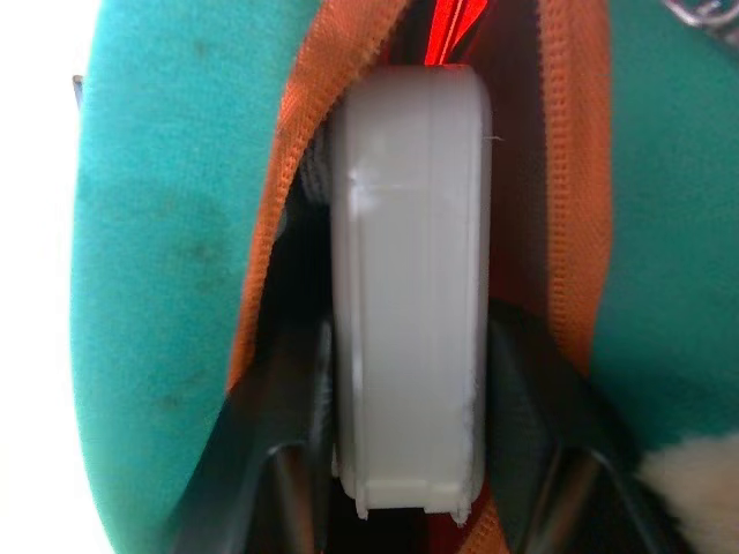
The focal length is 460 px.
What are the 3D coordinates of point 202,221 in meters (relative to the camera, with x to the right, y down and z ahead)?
(-0.024, -0.009, 0.067)

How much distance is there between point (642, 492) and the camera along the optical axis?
0.062 meters

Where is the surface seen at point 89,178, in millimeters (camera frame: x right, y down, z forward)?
(-40, -15, 66)

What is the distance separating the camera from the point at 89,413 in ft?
0.232

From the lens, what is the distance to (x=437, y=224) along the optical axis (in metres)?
0.068

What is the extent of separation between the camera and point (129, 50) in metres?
0.065

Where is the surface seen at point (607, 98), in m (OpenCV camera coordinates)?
(0.037, -0.027, 0.068)

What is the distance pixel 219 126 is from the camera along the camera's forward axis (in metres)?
0.066

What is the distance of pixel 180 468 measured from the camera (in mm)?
73

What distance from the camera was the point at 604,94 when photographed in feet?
0.223

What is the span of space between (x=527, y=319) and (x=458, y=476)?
0.094 feet

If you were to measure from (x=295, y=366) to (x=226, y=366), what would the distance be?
11mm

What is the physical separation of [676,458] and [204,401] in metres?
0.071

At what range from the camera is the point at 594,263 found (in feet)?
0.240

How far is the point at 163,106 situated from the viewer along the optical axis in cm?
6.5

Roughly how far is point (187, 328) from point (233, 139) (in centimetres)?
2.9

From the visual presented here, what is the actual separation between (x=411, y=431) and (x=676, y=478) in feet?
0.125

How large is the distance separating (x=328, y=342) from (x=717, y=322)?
0.059m
